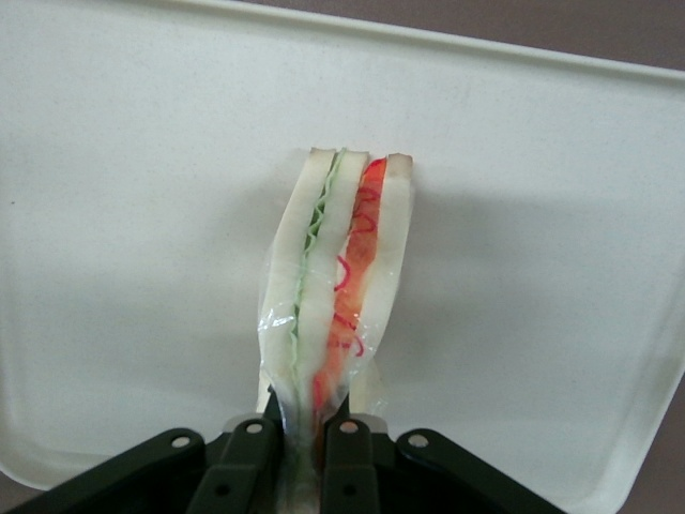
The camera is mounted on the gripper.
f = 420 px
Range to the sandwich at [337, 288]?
14.0 cm.
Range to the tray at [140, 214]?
20.2 cm.
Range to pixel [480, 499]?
8.8 cm.
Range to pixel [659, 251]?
21.2 cm.
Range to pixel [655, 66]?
18.6 cm.
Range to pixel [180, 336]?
22.4 cm.
